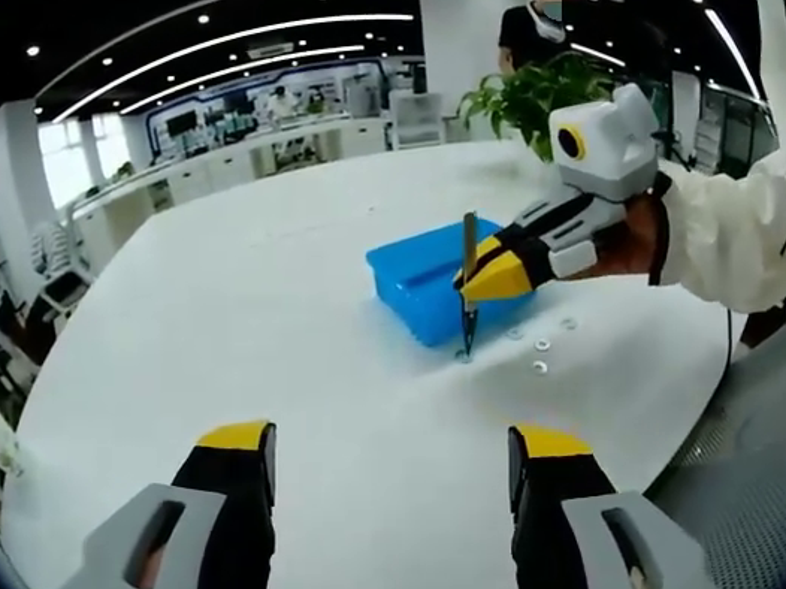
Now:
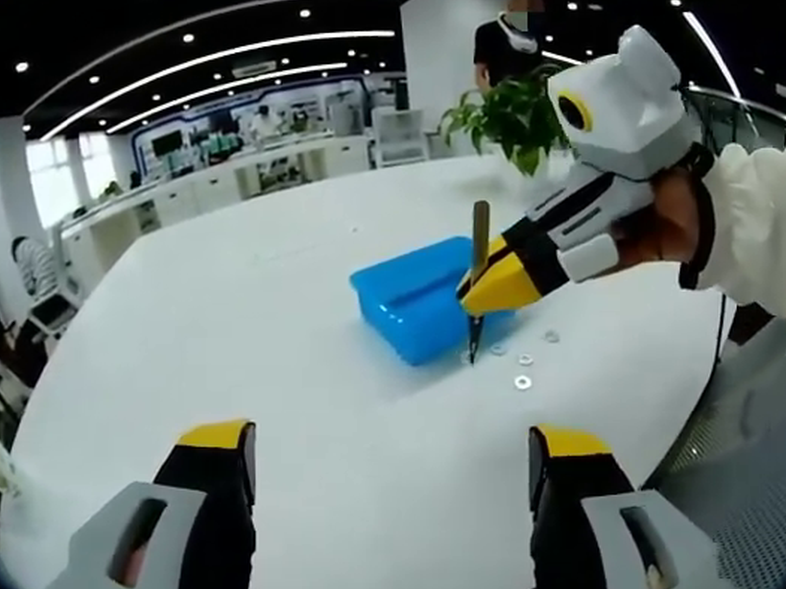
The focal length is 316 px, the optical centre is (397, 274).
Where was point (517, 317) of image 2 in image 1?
[535, 303]
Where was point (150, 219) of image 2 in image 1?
[163, 197]
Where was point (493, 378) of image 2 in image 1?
[509, 362]
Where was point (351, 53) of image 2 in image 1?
[369, 35]
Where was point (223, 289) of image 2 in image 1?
[236, 265]
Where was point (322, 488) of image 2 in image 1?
[331, 468]
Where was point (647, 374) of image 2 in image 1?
[661, 367]
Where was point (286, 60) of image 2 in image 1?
[302, 42]
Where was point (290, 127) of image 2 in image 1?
[306, 108]
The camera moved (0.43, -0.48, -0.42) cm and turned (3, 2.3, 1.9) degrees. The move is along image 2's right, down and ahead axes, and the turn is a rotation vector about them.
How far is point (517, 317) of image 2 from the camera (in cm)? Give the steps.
Match in image 1: (535, 303)
Lens distortion: too large to triangulate
Depth ≈ 33.5 cm
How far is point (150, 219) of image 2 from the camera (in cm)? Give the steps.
Match in image 1: (163, 197)
Lens distortion: too large to triangulate
Depth ≈ 294.7 cm
